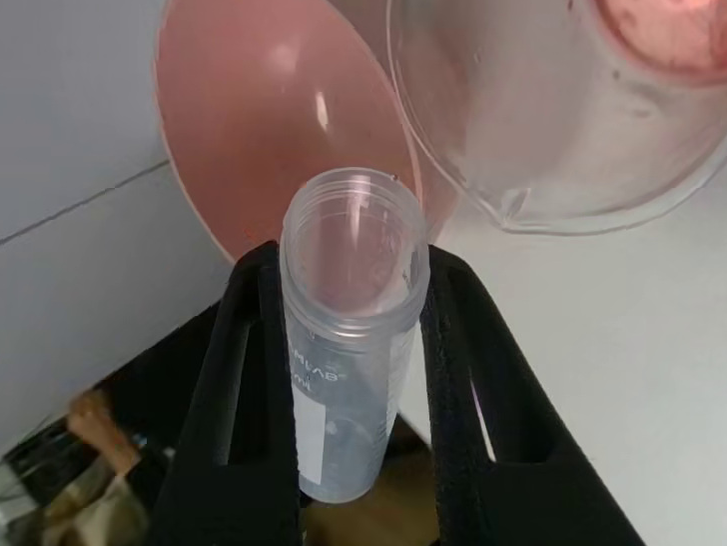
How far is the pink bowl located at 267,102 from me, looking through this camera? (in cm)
approx. 32 cm
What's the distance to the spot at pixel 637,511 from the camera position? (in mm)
approx. 343 mm
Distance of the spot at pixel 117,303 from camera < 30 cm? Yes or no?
no
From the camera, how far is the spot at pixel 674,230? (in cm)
approx. 26 cm
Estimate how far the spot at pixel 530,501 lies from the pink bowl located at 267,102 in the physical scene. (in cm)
approx. 28 cm
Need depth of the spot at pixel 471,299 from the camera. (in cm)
approx. 11 cm
